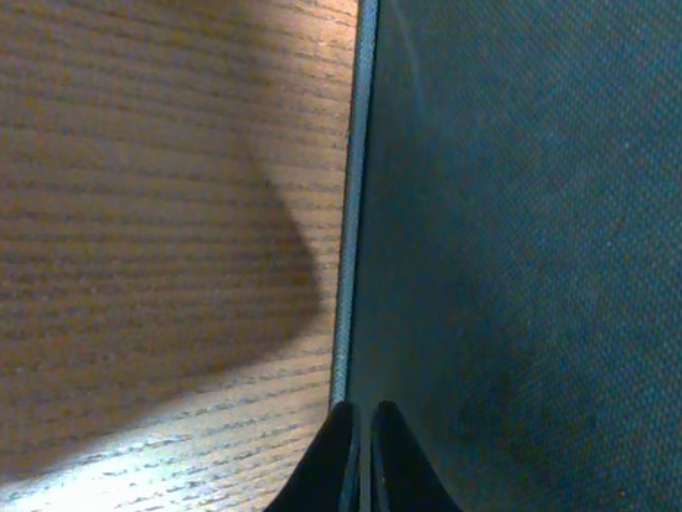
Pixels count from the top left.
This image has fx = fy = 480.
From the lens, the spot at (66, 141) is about 3.2 inches away.
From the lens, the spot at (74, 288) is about 3.4 inches away.
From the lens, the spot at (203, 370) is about 4.0 inches away.
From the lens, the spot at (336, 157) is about 4.4 inches away.
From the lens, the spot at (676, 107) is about 2.3 inches away.
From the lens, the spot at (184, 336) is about 3.9 inches away.
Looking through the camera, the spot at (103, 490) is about 3.7 inches away.
